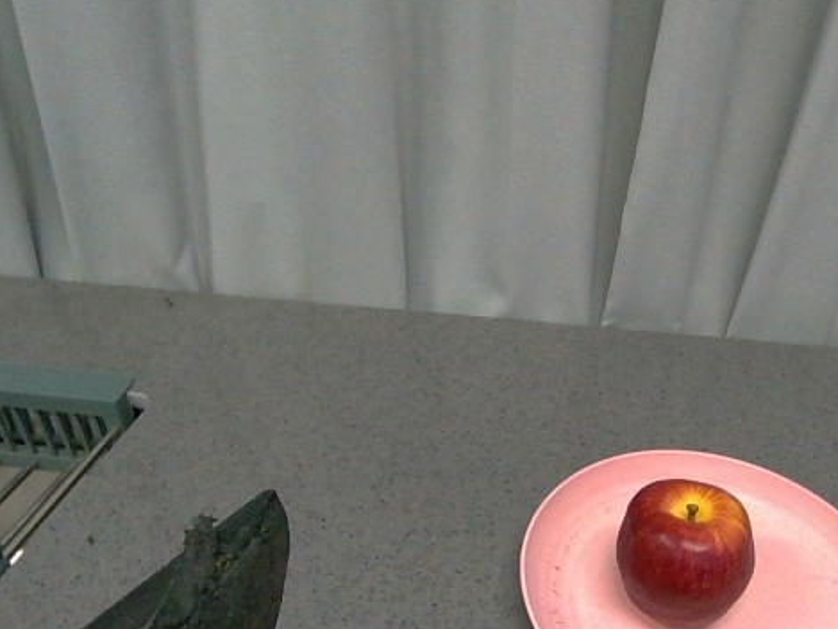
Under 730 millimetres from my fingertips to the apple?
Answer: yes
